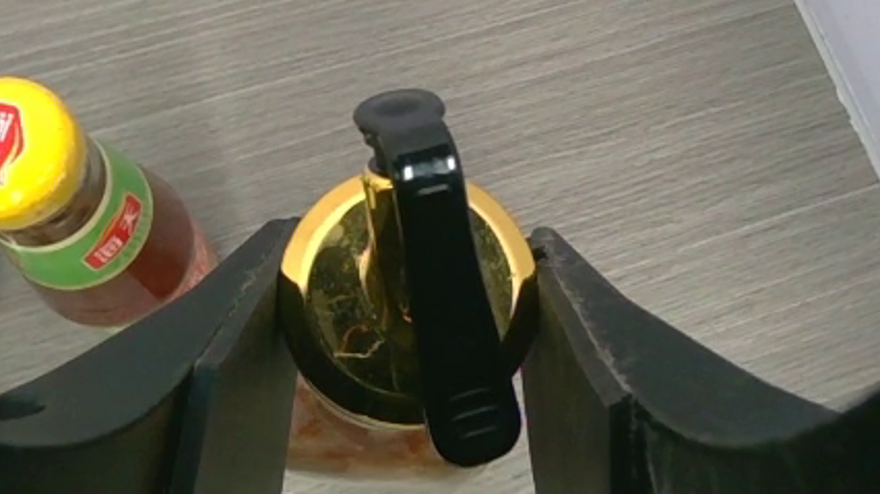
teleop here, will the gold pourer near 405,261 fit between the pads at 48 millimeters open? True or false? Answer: True.
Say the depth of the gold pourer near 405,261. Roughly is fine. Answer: It's roughly 100 millimeters from the lens.
